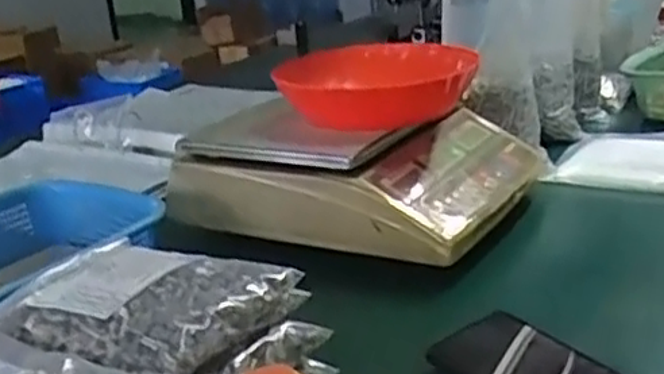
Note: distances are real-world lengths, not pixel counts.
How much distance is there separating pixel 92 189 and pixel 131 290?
1.084ft

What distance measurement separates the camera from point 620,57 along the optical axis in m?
1.25

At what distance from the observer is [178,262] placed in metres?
0.55

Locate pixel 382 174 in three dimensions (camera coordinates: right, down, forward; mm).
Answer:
(46, -11, 735)

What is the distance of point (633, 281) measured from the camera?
0.92m

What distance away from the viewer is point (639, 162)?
2.945 feet

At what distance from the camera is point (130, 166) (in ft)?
3.48

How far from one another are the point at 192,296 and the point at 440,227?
280 millimetres

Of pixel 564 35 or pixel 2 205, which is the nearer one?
pixel 2 205

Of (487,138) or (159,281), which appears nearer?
(159,281)

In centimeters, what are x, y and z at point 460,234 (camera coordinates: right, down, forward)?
(11.2, 4.1, 70.9)

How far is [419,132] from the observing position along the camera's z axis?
0.79 meters

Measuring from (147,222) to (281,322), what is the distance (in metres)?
0.25

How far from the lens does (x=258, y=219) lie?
0.80m

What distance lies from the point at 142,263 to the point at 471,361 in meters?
0.24

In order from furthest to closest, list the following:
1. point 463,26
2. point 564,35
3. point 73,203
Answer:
1. point 564,35
2. point 463,26
3. point 73,203

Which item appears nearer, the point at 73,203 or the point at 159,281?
the point at 159,281

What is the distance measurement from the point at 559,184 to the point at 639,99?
0.28 meters

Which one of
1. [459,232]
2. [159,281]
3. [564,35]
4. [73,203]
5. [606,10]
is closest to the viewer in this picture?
[159,281]

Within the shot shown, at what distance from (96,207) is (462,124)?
0.39 m

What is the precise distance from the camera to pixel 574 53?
1105 millimetres

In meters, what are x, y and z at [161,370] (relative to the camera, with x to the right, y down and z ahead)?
(-0.094, 0.102, 0.456)

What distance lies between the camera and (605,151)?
3.075 ft
